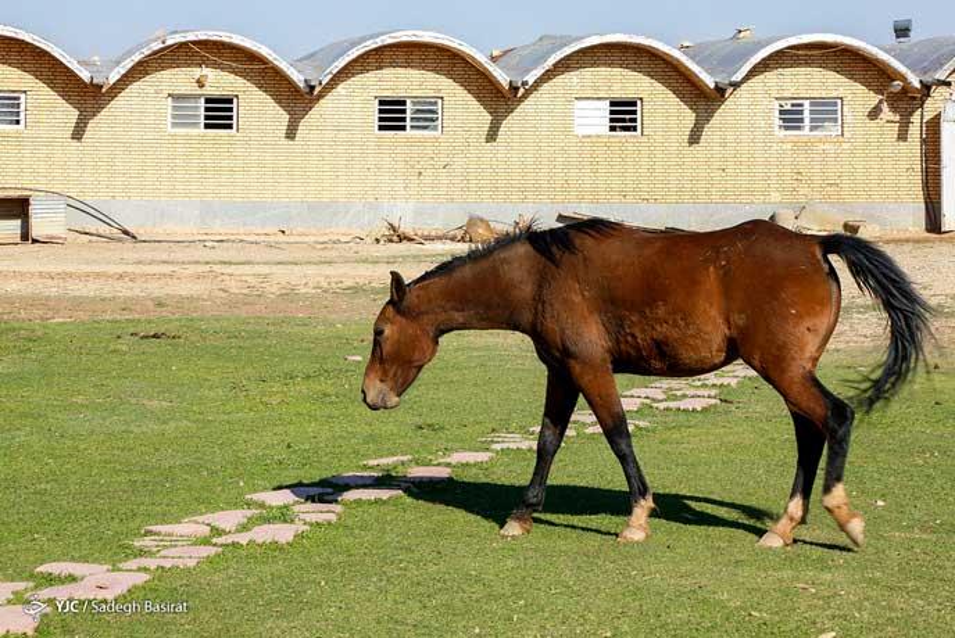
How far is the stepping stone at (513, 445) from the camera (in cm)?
1245.3
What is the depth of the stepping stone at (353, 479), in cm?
1104.7
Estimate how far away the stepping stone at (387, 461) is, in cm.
1178.1
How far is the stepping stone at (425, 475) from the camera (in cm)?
1116.8
